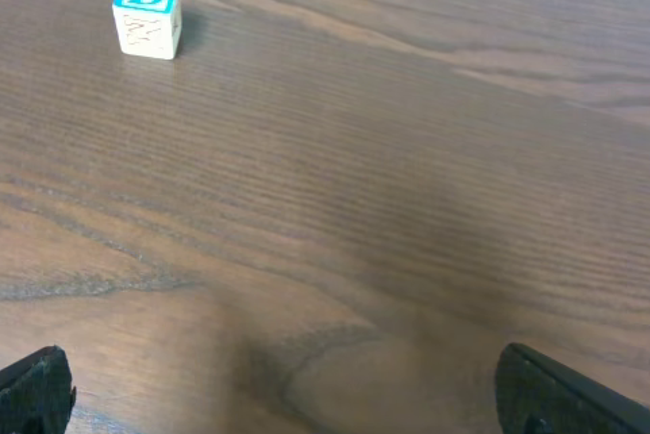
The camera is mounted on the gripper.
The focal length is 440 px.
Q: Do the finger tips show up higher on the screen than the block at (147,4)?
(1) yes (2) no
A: (2) no
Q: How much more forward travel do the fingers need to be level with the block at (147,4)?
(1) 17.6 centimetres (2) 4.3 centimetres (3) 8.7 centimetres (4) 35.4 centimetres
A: (1) 17.6 centimetres
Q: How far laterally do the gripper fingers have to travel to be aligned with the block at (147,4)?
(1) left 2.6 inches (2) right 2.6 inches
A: (1) left 2.6 inches
